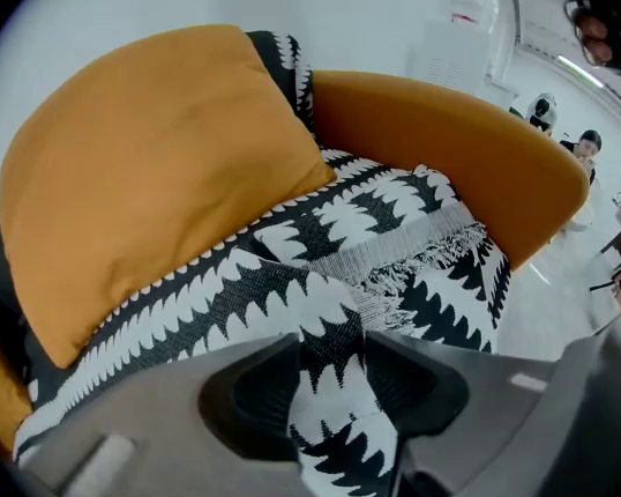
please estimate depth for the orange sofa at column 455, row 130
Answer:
16.2 cm
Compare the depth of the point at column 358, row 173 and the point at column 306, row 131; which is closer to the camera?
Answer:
the point at column 306, row 131
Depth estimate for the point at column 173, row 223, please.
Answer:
15.7 cm
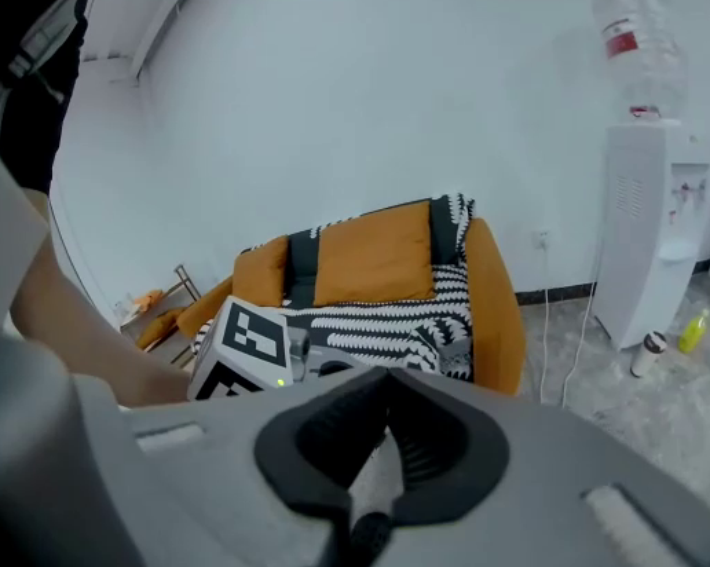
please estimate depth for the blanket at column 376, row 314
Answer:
64.7 cm
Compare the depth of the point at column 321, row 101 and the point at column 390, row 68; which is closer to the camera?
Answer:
the point at column 390, row 68
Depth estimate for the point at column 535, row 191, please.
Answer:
56.7 cm
